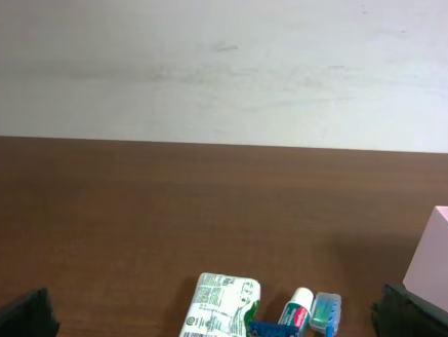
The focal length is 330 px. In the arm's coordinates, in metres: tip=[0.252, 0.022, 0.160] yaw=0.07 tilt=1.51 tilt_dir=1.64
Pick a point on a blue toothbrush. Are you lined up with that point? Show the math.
Blue toothbrush: at (322, 319)
Where the gripper would land, going straight down: below the picture
Offset right in the picture ~ 0.092 m
Offset up in the picture ~ 0.120 m
Picture right, in the arm's axes = (cos(yaw), sin(yaw)) = (cos(0.07), sin(0.07)) = (0.998, 0.070)
Picture up, in the arm's axes = (-sin(yaw), cos(yaw)) = (-0.070, 0.998)
Move = offset right * picture right + offset up * picture up = 0.092 * (0.998, 0.070) + 0.120 * (-0.070, 0.998) = (0.083, 0.126) m
Goal = tip + move = (0.252, 0.022) + (0.083, 0.126) = (0.335, 0.148) m
Distance to move = sqrt(0.083**2 + 0.126**2) = 0.151 m
Lined up (within 0.02 m)? 0.151 >= 0.02, so no
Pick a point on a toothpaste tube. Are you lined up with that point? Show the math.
Toothpaste tube: at (293, 314)
Where the gripper would land, going straight down: below the picture
Offset right in the picture ~ 0.065 m
Offset up in the picture ~ 0.119 m
Picture right, in the arm's axes = (cos(yaw), sin(yaw)) = (cos(0.07), sin(0.07)) = (0.998, 0.070)
Picture up, in the arm's axes = (-sin(yaw), cos(yaw)) = (-0.070, 0.998)
Move = offset right * picture right + offset up * picture up = 0.065 * (0.998, 0.070) + 0.119 * (-0.070, 0.998) = (0.057, 0.123) m
Goal = tip + move = (0.252, 0.022) + (0.057, 0.123) = (0.309, 0.145) m
Distance to move = sqrt(0.057**2 + 0.123**2) = 0.136 m
Lined up (within 0.02 m)? 0.136 >= 0.02, so no
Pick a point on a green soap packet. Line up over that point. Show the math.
Green soap packet: at (217, 319)
Where the gripper would land, going straight down: below the picture
Offset right in the picture ~ 0.003 m
Offset up in the picture ~ 0.105 m
Picture right, in the arm's axes = (cos(yaw), sin(yaw)) = (cos(0.07), sin(0.07)) = (0.998, 0.070)
Picture up, in the arm's axes = (-sin(yaw), cos(yaw)) = (-0.070, 0.998)
Move = offset right * picture right + offset up * picture up = 0.003 * (0.998, 0.070) + 0.105 * (-0.070, 0.998) = (-0.004, 0.105) m
Goal = tip + move = (0.252, 0.022) + (-0.004, 0.105) = (0.248, 0.127) m
Distance to move = sqrt((-0.004)**2 + 0.105**2) = 0.105 m
Lined up before the move (within 0.02 m)? 0.105 >= 0.02, so no
